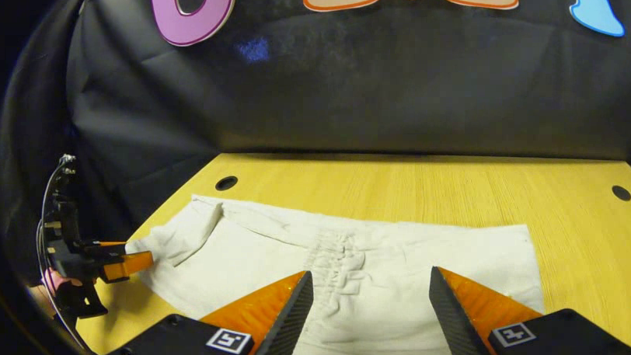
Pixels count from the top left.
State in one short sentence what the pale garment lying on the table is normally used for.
It is worn on the body as clothing.
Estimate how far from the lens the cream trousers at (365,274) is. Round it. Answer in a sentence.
In this image, the depth of the cream trousers at (365,274) is roughly 26 centimetres.
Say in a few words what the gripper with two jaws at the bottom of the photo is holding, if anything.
Nothing; its jaws are open.
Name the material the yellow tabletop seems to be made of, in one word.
Wood
